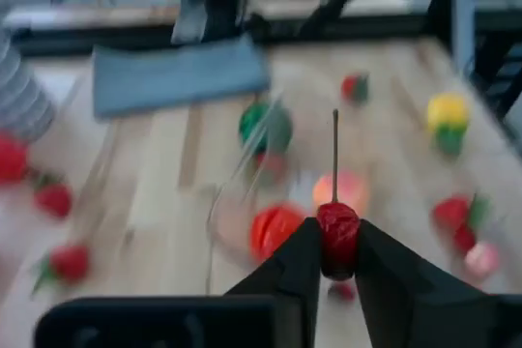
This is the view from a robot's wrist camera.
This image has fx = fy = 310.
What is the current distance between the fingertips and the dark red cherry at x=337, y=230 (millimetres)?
Approximately 15 millimetres
